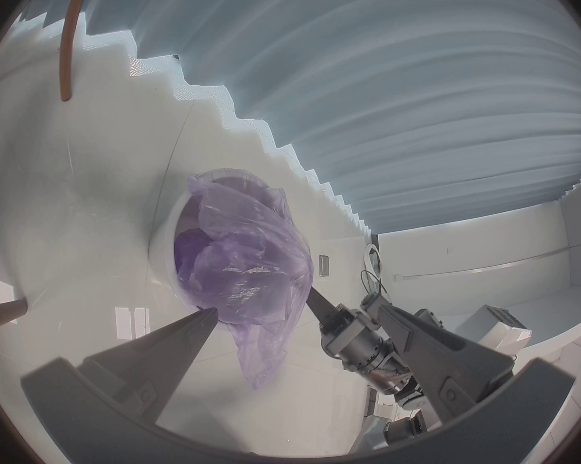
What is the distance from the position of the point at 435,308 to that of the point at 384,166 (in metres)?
1.828

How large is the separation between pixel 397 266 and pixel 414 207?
89.7 cm

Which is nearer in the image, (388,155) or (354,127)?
(354,127)

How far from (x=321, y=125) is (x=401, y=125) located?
0.320 meters

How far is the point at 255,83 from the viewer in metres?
0.424

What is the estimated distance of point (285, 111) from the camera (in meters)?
0.566

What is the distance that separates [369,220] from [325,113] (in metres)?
1.320

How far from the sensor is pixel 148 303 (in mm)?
288

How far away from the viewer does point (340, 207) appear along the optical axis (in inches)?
49.59

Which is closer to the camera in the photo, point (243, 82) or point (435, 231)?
point (243, 82)

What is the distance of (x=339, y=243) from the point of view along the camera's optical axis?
1.161 meters

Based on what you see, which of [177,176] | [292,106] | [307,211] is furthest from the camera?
[307,211]

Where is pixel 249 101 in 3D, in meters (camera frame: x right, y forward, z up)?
(-0.135, 0.465, 0.420)

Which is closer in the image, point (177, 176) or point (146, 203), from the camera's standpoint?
point (146, 203)

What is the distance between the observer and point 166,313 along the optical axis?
31.6cm

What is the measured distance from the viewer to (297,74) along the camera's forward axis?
1.201ft

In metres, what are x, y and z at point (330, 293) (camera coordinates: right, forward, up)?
(0.232, 0.973, -0.365)

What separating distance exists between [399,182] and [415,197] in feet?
0.800

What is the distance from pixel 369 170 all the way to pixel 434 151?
34.5 centimetres

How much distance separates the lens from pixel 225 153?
50.3 cm

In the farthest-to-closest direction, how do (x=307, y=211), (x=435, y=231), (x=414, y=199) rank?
(x=435, y=231) > (x=414, y=199) > (x=307, y=211)

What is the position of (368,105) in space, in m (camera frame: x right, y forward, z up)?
(0.256, 0.456, 0.419)

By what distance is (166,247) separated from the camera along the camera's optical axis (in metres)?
0.151
